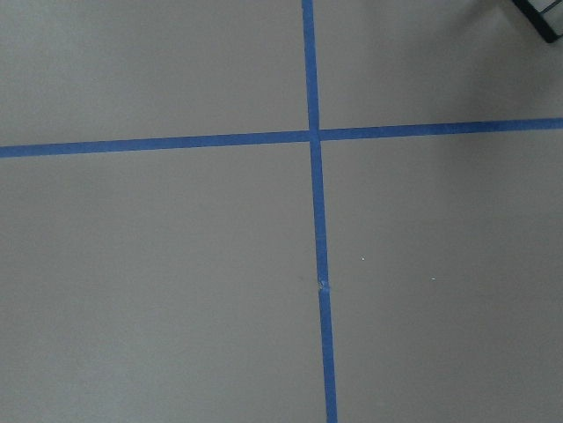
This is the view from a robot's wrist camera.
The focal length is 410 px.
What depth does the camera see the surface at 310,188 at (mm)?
366 millimetres

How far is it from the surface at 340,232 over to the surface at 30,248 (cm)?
28.7 centimetres

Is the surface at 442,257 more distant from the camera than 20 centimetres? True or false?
True

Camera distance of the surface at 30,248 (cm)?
37.9 centimetres

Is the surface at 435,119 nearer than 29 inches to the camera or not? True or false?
True

